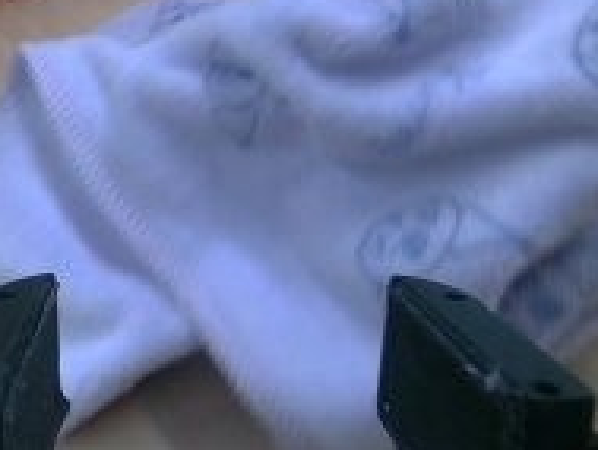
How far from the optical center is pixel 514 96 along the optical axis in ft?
0.54

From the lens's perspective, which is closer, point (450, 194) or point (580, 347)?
point (450, 194)

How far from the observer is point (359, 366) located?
0.17 meters

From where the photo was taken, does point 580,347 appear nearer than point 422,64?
No

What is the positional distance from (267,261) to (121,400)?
0.192ft

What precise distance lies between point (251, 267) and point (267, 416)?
39 millimetres

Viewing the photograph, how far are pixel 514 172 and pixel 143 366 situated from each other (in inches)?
3.90

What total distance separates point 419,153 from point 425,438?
91 mm

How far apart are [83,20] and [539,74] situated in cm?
23.3

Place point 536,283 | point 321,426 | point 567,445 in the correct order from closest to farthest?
point 567,445
point 321,426
point 536,283

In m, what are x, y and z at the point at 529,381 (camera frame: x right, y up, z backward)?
(0.024, -0.017, -0.077)

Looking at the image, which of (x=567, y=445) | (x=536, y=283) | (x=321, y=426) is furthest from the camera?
(x=536, y=283)

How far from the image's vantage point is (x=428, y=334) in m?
0.09

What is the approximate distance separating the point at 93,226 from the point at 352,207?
0.229 ft

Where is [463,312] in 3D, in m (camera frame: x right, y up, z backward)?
(0.021, -0.011, -0.093)

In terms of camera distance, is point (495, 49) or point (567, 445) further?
point (495, 49)

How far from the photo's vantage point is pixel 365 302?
170mm

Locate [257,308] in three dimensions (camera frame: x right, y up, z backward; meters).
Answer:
(-0.011, -0.021, -0.173)

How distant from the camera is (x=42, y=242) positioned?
18.6 cm

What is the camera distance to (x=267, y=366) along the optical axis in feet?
0.54

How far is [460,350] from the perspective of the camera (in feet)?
0.28

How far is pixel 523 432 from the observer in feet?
0.24

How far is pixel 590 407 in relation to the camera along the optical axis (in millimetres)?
75
